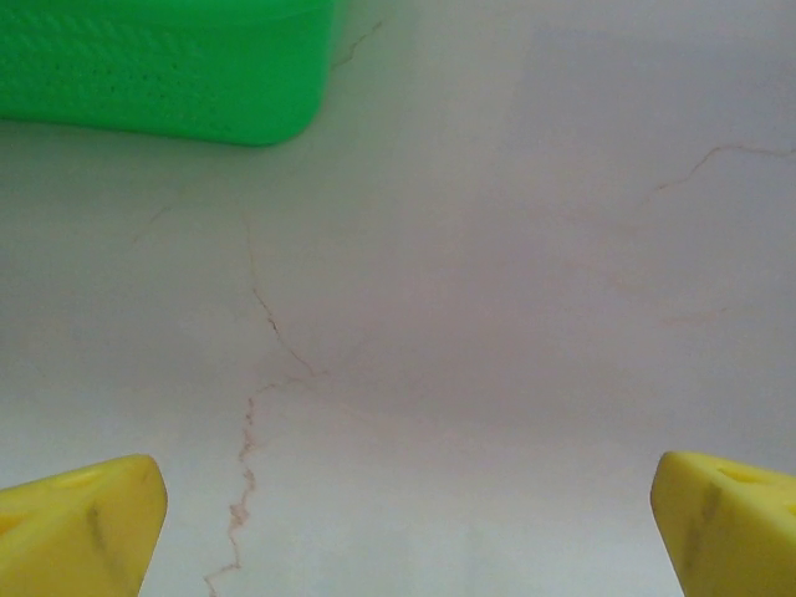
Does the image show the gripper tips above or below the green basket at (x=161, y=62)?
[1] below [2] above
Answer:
1
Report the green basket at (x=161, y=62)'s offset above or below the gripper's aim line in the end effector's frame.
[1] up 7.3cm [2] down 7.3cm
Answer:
1
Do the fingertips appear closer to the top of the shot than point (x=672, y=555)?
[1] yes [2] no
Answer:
1
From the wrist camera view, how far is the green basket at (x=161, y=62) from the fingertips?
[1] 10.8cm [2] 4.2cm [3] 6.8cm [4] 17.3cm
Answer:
4
